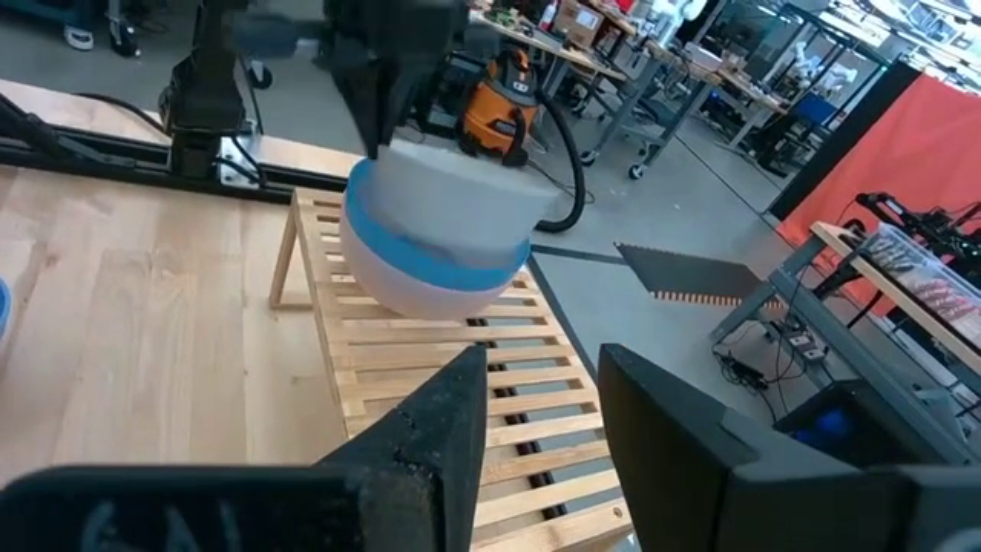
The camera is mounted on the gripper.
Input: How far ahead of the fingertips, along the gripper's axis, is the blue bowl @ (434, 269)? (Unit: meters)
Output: approx. 0.271 meters
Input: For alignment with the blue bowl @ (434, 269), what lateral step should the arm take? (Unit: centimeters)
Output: left by 5.7 centimeters
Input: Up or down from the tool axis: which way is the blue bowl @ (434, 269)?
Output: down
